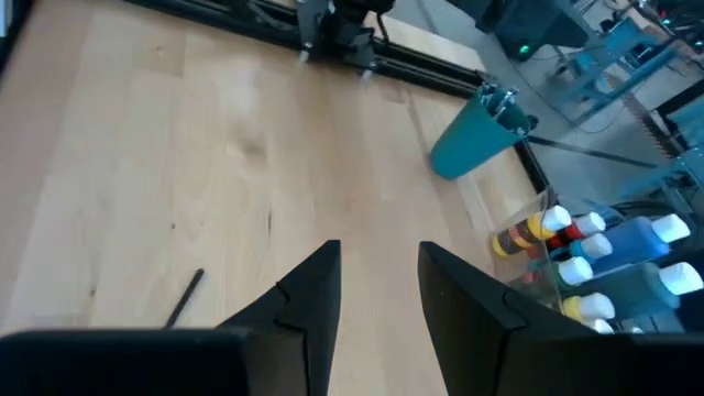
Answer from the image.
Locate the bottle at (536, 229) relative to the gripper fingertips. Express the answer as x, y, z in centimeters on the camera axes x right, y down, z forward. 21.9, 2.3, 32.9
